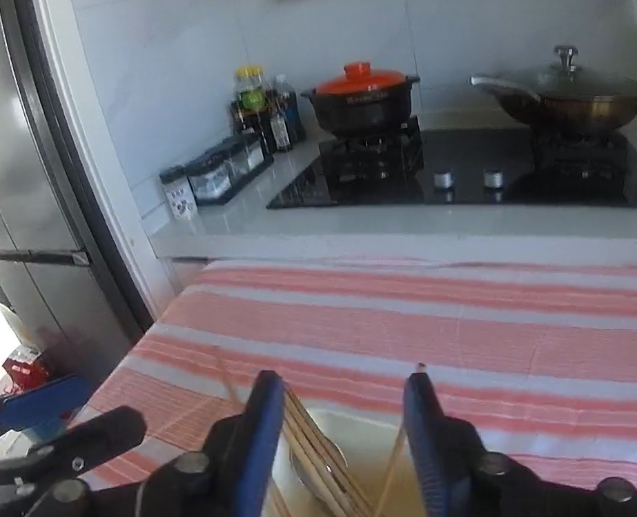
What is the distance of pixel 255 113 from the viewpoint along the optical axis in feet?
3.54

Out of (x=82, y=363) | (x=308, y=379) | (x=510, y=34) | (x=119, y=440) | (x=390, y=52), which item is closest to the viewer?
(x=119, y=440)

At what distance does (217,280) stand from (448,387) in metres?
0.44

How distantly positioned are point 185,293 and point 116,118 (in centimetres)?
38.2

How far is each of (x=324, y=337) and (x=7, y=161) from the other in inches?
35.99

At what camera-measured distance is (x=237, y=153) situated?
37.72 inches

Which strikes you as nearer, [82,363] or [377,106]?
[377,106]

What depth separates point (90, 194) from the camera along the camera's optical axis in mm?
743

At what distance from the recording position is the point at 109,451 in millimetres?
142

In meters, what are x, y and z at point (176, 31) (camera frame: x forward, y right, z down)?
(0.870, -0.345, -0.543)

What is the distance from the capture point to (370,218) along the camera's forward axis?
0.69 meters

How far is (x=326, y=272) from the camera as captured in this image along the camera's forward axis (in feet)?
2.20

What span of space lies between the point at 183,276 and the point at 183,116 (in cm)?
37.8

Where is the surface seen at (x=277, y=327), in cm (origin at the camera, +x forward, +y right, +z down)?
(58.3, -5.8, 9.5)

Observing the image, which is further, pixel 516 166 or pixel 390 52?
pixel 390 52

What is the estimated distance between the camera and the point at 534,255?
0.55m

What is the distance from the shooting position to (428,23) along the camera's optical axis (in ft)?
3.04
